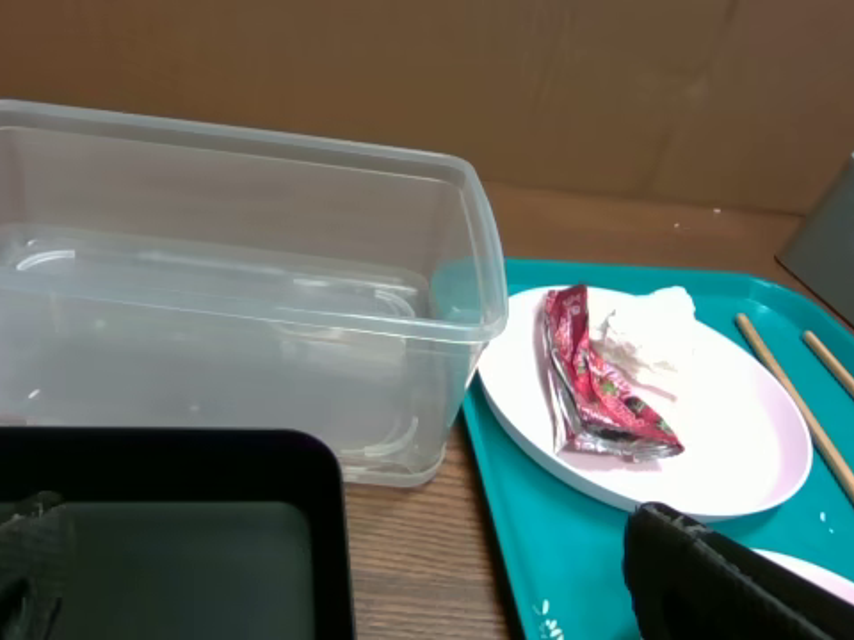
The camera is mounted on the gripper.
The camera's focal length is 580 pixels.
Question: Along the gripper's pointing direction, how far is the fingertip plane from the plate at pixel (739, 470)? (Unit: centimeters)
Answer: approx. 17.1 centimeters

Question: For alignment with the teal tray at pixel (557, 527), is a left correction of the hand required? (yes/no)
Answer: no

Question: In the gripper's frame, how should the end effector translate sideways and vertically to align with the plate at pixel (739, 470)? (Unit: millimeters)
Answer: right 208 millimeters, down 135 millimeters

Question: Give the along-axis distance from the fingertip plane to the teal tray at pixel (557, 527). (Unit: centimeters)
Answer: approx. 13.5 centimeters

